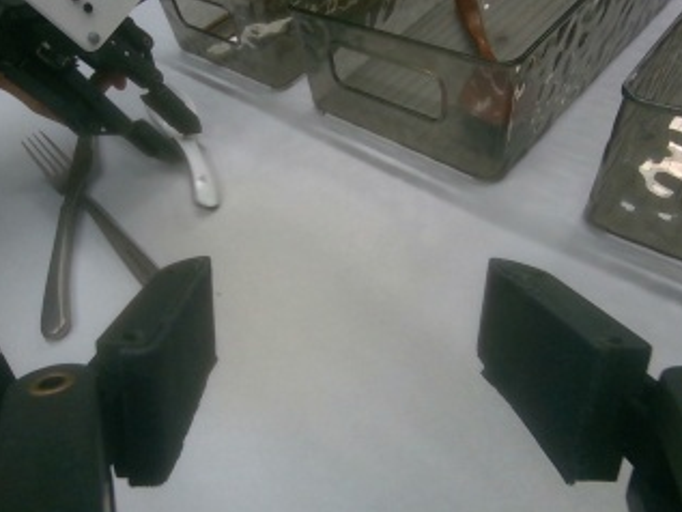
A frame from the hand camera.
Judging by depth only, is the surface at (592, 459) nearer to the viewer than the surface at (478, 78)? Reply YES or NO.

YES.

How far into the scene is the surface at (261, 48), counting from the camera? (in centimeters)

34.0 centimetres.

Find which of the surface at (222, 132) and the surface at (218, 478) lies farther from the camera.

The surface at (222, 132).

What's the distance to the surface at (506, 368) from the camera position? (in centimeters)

9.1 centimetres.

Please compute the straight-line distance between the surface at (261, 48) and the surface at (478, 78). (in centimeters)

18.1 centimetres.

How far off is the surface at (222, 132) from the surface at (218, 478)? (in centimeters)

24.5 centimetres.

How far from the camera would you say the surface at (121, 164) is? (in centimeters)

34.6 centimetres.

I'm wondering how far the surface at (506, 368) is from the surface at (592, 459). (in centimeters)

2.1 centimetres.

